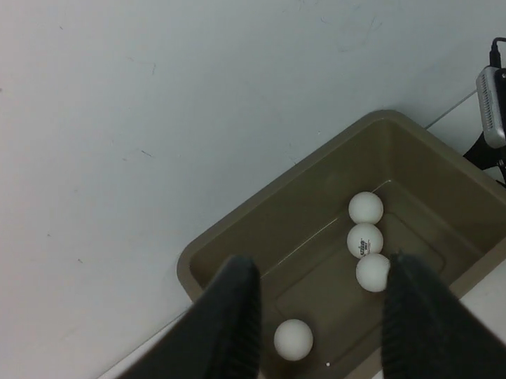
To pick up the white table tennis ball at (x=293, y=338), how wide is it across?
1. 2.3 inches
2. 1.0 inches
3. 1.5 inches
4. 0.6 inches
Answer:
3
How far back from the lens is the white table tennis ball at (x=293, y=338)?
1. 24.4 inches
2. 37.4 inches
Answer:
1
